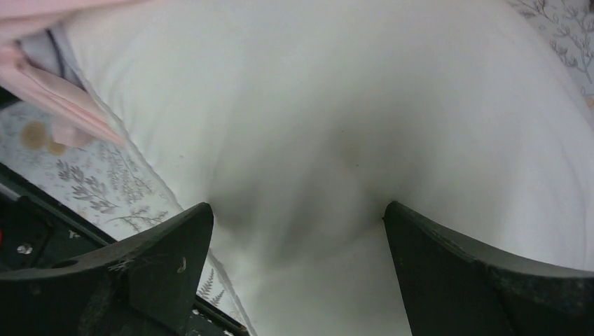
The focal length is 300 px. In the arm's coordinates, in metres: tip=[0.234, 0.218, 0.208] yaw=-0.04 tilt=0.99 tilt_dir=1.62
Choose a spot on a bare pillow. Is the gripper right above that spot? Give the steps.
Bare pillow: at (315, 105)
Where the gripper would land: (299, 208)
Error right in the picture ≈ 0.009 m
Error up in the picture ≈ 0.052 m
Picture right, in the arm's axes = (cos(yaw), sin(yaw)) = (cos(-0.04), sin(-0.04)) = (0.999, -0.040)
Picture up, in the arm's axes = (-sin(yaw), cos(yaw)) = (0.040, 0.999)
Move = error right · picture right + error up · picture up = 0.009 · (0.999, -0.040) + 0.052 · (0.040, 0.999) = (0.011, 0.052) m
Goal = tip + move = (0.234, 0.218) + (0.011, 0.052) = (0.245, 0.270) m
Length of the move = √(0.011² + 0.052²) = 0.053 m
Lined up (within 0.02 m)? 0.053 ≥ 0.02, so no
